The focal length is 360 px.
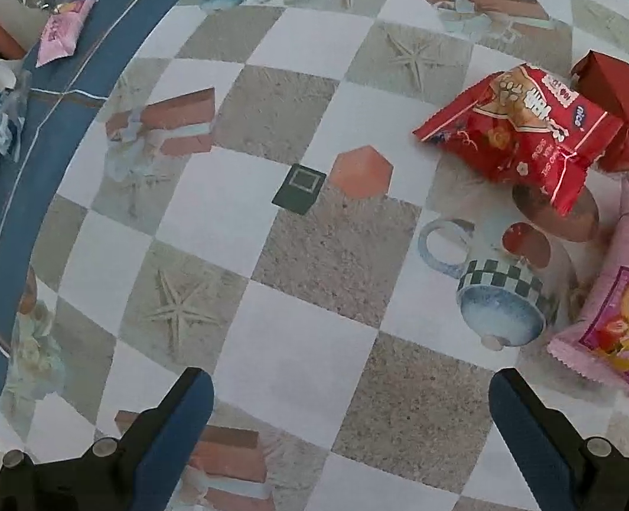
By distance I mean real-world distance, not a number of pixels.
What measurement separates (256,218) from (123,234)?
0.292 ft

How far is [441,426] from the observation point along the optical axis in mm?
145

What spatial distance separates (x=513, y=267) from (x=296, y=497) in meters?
0.154

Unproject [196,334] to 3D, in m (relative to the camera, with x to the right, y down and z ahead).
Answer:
(-0.061, 0.040, 0.177)

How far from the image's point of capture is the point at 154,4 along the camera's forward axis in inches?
10.24

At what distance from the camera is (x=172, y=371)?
6.91 inches

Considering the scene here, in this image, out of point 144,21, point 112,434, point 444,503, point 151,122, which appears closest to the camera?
point 444,503

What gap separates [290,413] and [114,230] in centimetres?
15.2

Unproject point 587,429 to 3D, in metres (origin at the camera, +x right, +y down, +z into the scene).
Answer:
(0.135, 0.087, 0.127)

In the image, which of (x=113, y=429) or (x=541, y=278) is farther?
(x=113, y=429)

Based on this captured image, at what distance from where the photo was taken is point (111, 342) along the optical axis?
0.187 m

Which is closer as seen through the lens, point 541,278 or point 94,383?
point 541,278

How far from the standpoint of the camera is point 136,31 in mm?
253

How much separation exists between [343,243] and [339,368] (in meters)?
0.059

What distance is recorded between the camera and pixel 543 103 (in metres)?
0.127

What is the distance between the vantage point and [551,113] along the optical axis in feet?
0.418

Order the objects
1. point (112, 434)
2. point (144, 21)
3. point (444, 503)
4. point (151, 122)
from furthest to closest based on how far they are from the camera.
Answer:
point (144, 21) → point (151, 122) → point (112, 434) → point (444, 503)

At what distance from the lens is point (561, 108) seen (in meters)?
0.127

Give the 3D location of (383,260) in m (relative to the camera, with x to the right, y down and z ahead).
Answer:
(0.032, 0.002, 0.167)

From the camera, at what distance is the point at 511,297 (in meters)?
0.151

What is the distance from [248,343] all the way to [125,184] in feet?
0.434

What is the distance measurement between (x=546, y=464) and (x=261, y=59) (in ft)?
0.814

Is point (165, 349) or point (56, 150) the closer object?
point (165, 349)
